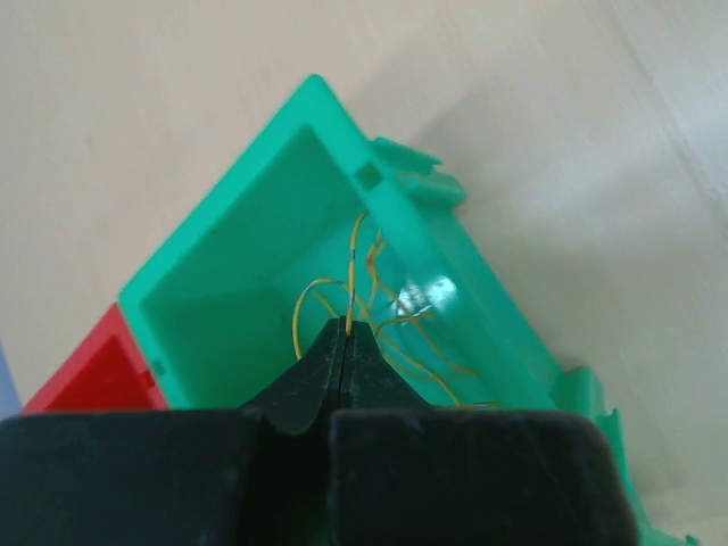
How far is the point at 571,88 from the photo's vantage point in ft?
0.518

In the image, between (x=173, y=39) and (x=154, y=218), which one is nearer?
(x=173, y=39)

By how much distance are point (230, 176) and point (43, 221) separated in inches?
10.97

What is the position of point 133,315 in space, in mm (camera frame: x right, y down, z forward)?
(-92, 14, 174)

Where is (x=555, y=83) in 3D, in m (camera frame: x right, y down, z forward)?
(0.068, -0.071, 0.160)

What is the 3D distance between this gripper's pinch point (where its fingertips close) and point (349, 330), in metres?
0.019

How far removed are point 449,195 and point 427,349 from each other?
6.6 centimetres

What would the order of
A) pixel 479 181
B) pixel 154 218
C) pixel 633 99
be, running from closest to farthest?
pixel 633 99 < pixel 479 181 < pixel 154 218

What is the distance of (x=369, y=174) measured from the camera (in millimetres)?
122

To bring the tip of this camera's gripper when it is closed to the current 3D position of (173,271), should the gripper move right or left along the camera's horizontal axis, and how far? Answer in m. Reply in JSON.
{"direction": "left", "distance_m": 0.067}

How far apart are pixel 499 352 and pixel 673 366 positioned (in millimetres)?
84

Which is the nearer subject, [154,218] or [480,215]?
[480,215]

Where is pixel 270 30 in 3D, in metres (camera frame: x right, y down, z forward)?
(-0.048, -0.123, 0.217)

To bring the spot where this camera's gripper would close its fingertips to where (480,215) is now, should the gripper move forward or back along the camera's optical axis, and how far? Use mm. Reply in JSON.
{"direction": "forward", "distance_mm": 29}

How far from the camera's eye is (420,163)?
15.5 cm

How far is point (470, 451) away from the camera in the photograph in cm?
3.2

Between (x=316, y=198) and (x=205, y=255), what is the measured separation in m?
0.047

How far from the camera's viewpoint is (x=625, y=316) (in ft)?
0.518

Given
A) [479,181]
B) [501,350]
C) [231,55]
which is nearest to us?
[501,350]

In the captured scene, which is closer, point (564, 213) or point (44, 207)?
point (564, 213)

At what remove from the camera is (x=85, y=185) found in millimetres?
306

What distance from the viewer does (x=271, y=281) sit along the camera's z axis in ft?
0.734

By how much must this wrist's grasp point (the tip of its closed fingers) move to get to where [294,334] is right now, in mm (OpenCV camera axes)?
(-30, 11, 69)

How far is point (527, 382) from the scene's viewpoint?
4.36 inches

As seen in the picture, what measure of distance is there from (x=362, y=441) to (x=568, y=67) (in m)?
0.169

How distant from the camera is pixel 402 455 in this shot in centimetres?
3.2

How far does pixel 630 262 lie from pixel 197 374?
166mm
